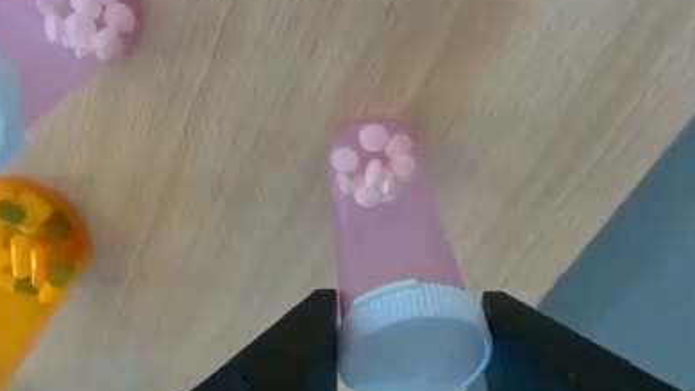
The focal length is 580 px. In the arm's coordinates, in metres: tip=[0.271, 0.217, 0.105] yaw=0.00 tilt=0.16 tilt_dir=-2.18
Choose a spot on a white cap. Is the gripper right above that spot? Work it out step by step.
White cap: pixel (413, 347)
Spot straight below the gripper: (412, 314)
Error right in the image ≈ 0.000 m
Error up in the image ≈ 0.004 m
Image right, in the arm's axes = (cos(yaw), sin(yaw)) = (cos(0.00), sin(0.00)) = (1.000, 0.000)
Image up, in the arm's axes = (-sin(yaw), cos(yaw)) = (0.000, 1.000)
Move = error right * image right + error up * image up = 0.000 * (1.000, 0.000) + 0.004 * (0.000, 1.000) = (0.000, 0.004) m
Goal = tip + move = (0.271, 0.217) + (0.000, 0.004) = (0.271, 0.221) m
Length of the move = sqrt(0.000^2 + 0.004^2) = 0.004 m
Lined up (within 0.02 m)? 0.004 < 0.02, so yes
